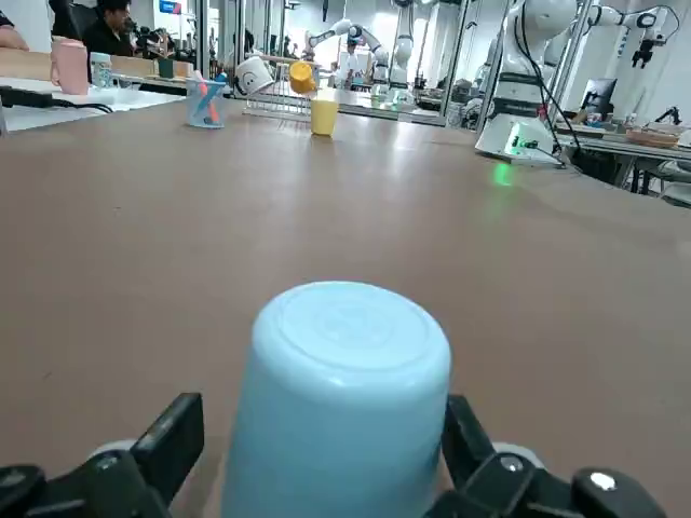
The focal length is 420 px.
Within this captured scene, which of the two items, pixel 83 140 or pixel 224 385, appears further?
pixel 83 140

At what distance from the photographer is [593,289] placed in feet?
1.235

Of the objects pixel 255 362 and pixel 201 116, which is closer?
pixel 255 362

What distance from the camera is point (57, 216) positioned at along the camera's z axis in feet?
1.212

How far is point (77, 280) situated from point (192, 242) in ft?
0.324

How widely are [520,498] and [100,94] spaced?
154.7 centimetres

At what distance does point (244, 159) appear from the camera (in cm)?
68.5

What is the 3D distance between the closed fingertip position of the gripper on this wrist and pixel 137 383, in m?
0.101

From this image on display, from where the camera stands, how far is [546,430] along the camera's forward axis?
0.672ft

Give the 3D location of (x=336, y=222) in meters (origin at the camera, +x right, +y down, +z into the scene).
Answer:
(-0.012, -0.045, 0.451)

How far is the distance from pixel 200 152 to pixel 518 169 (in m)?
0.705

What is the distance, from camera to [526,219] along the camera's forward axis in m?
0.569

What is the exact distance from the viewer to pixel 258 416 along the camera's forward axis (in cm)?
11.0

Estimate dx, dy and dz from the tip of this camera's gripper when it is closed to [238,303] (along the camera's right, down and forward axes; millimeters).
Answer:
(-63, -25, 119)

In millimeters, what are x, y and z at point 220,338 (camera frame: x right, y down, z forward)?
(-72, 42, 239)

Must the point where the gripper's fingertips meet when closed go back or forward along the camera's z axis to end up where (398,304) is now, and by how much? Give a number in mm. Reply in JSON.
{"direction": "back", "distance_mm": 27}

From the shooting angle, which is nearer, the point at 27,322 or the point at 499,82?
the point at 27,322

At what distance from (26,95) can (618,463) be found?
1.236 metres

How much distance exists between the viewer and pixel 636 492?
0.087 m

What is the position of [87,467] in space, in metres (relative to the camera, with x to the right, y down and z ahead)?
(-0.059, 0.046, 0.095)

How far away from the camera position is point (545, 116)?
107.2 cm

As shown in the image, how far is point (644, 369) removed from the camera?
0.266 m

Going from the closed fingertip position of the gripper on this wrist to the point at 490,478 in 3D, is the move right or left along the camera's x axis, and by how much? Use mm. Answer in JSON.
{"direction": "right", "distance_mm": 40}

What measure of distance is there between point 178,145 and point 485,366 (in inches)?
26.14

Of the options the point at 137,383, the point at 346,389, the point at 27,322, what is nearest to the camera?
the point at 346,389

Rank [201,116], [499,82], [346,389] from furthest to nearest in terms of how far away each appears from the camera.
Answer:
[499,82], [201,116], [346,389]

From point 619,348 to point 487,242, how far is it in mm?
195
